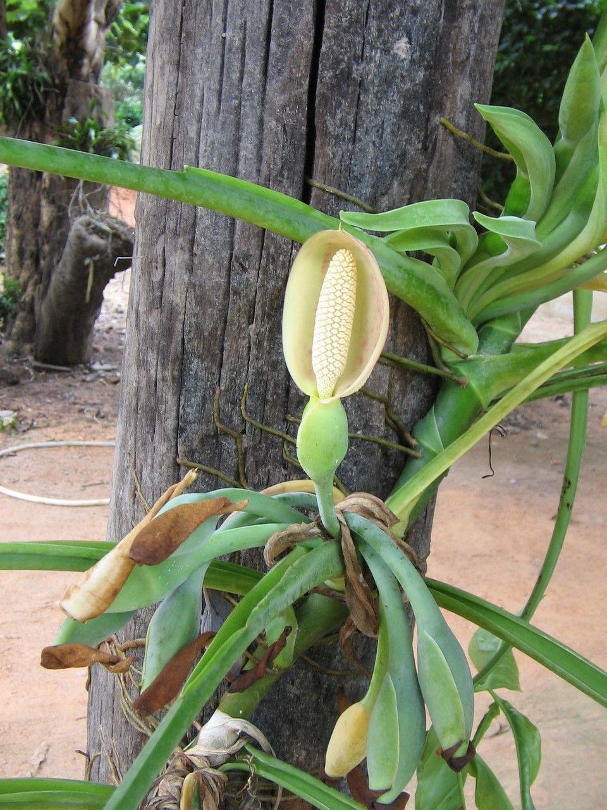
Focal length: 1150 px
The distance from the camera to point [579, 273] is 24 inches.
In camera coordinates, the green stem at pixel [565, 491] has a depth of 28 inches.
From the green stem at pixel [565, 491] to point [579, 273] it is 6 inches.
Point [90, 590] has a depth from the camera of 19 inches.
Point [189, 441] sits 26 inches from the camera.
